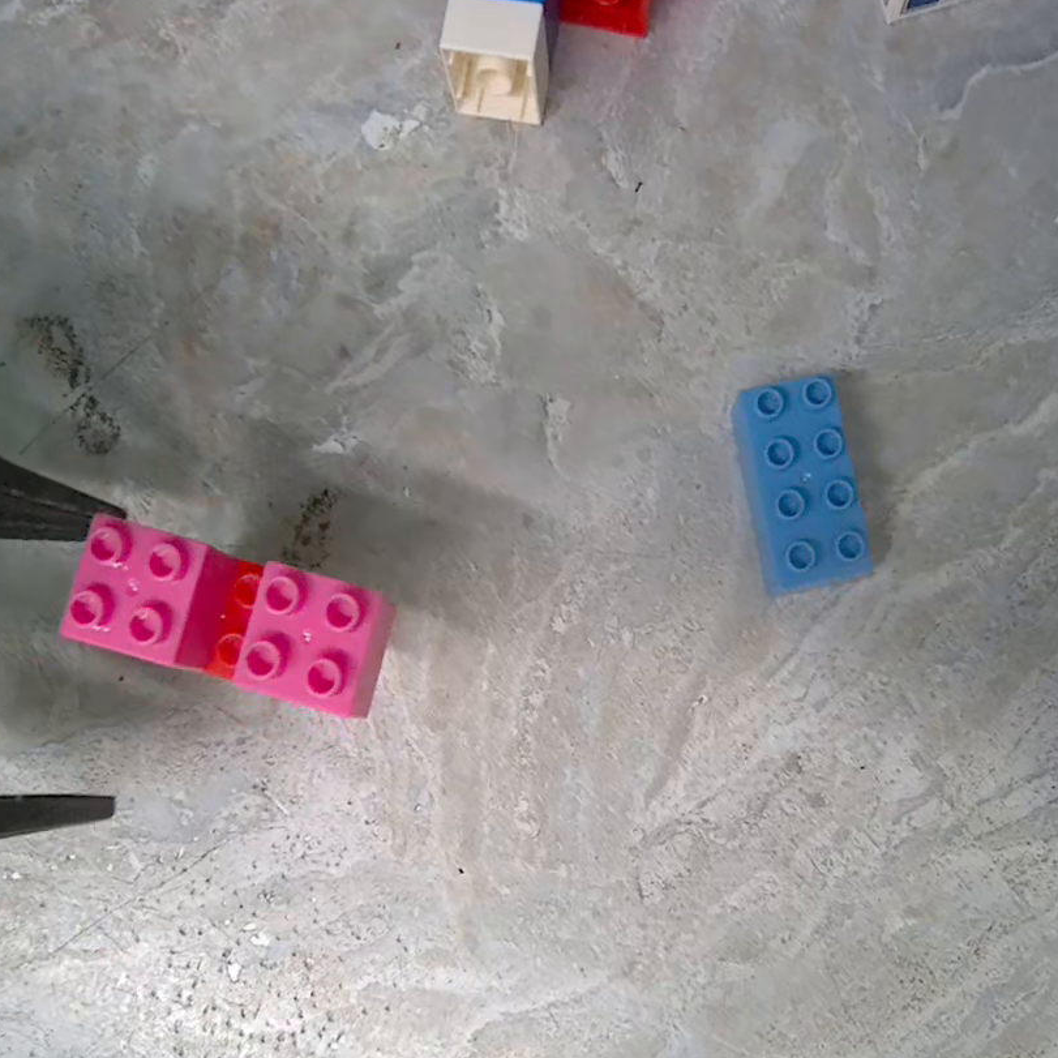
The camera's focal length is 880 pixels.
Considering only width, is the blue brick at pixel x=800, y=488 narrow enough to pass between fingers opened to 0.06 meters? yep
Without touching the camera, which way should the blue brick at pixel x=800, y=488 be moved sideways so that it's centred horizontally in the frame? left
